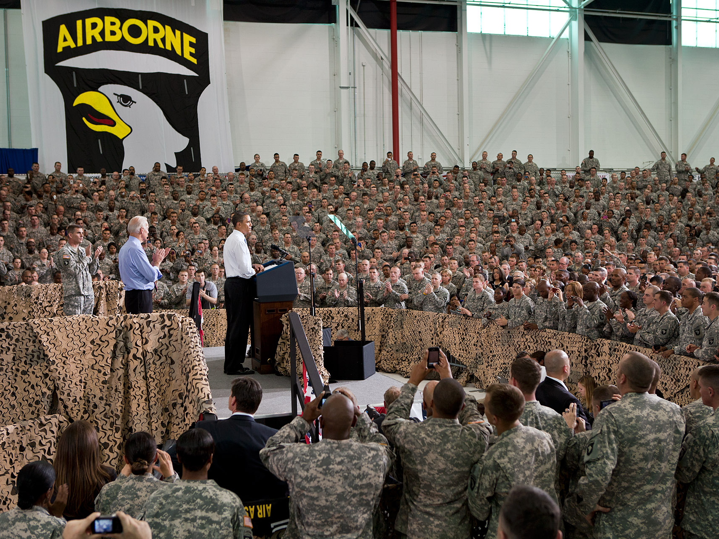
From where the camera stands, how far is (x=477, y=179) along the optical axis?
1783 cm

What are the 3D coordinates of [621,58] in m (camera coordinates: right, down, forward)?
(8.72, -7.00, 21.58)

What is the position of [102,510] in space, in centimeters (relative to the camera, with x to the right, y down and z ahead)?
(-113, 106, 289)

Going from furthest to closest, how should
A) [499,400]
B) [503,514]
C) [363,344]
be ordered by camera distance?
[363,344] → [499,400] → [503,514]

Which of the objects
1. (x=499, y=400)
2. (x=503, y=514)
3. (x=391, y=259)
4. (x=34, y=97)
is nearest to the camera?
(x=503, y=514)

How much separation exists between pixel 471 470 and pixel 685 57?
2316 centimetres

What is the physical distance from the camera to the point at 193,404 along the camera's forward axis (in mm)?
4166

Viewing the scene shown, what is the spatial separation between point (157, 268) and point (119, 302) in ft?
4.42

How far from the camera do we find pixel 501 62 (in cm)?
2088

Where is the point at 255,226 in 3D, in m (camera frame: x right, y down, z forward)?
(-2.23, -0.91, 13.97)

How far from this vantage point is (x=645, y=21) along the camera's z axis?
2149cm

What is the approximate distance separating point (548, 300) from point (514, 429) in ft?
16.1

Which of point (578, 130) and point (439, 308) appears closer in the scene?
point (439, 308)

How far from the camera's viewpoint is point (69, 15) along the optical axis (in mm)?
16304

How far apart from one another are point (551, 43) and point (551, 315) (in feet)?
53.1

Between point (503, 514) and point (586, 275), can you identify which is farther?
point (586, 275)

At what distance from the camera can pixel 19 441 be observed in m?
4.03

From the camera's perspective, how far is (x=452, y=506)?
2.93 meters

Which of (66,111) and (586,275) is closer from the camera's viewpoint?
(586,275)

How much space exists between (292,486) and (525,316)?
220 inches

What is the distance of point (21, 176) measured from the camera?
644 inches

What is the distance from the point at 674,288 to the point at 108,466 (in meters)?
5.89

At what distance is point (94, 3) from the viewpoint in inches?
654
